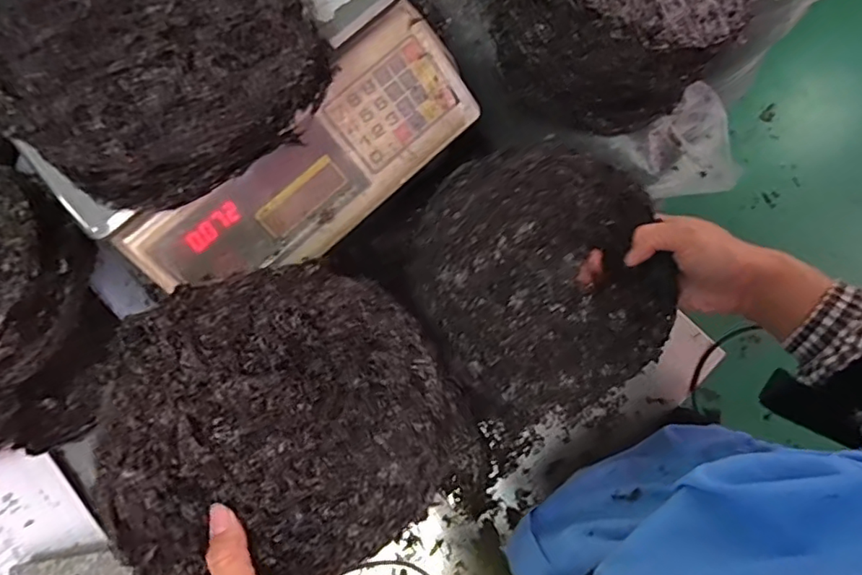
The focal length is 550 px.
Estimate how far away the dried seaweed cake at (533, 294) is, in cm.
42.8
